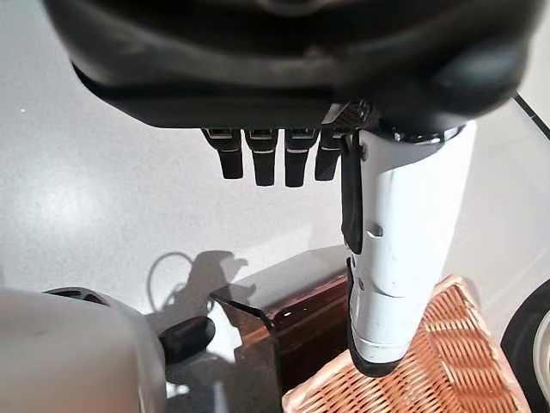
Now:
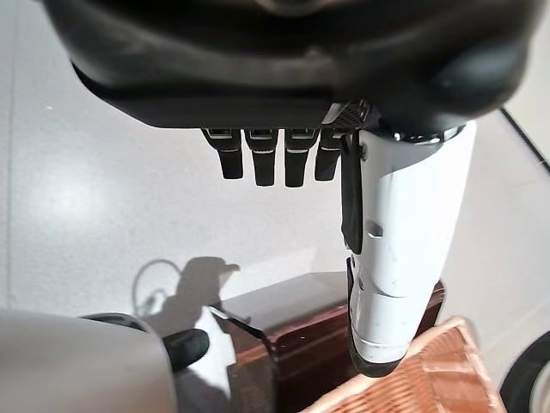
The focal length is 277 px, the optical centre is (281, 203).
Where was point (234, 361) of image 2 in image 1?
[240, 343]
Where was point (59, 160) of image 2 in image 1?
[39, 163]
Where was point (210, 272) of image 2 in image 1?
[208, 260]
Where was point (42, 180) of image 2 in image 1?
[24, 185]
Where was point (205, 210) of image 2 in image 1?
[196, 199]
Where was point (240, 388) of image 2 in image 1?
[249, 368]
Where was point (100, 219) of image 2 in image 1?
[90, 219]
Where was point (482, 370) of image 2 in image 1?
[482, 325]
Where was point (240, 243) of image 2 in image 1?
[235, 228]
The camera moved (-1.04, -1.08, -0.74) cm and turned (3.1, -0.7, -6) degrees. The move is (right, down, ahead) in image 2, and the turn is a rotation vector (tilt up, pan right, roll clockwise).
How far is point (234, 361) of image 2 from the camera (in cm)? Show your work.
Same point in image 1: (240, 343)
Lens distortion: small
With the camera's turn undone = (240, 343) rotated by (-3.1, 0.7, 6) degrees = (227, 357)
Parallax in x = 227 - 234 = -7 px, too small to triangulate
Estimated depth ≈ 54.2 cm
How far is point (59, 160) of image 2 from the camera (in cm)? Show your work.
Same point in image 1: (39, 163)
Lens distortion: small
With the camera's turn undone = (39, 163) rotated by (-3.1, 0.7, 6) degrees = (52, 154)
Parallax in x = 52 - 59 = -7 px, too small to triangulate
Estimated depth ≈ 59.1 cm
